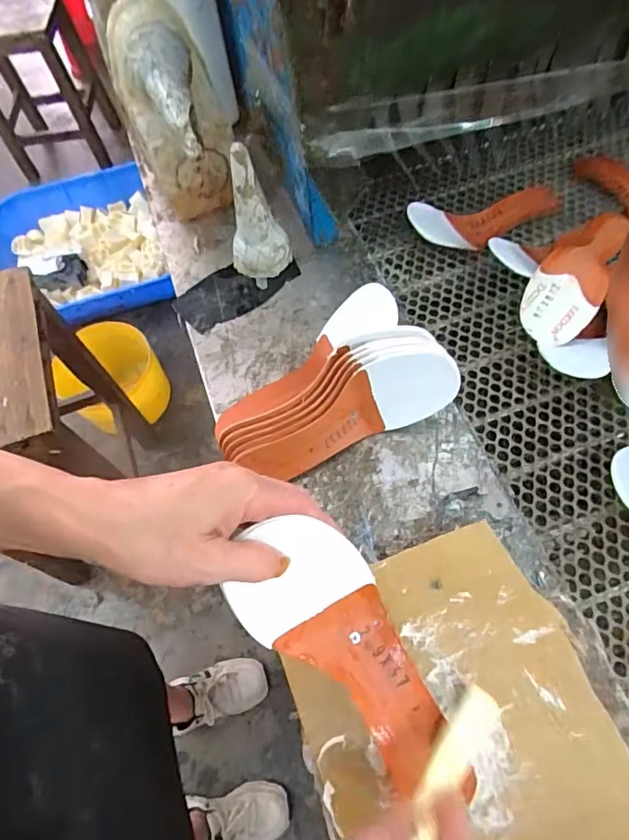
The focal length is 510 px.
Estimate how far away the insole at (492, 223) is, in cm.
63.0
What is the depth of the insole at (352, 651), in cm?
31.4
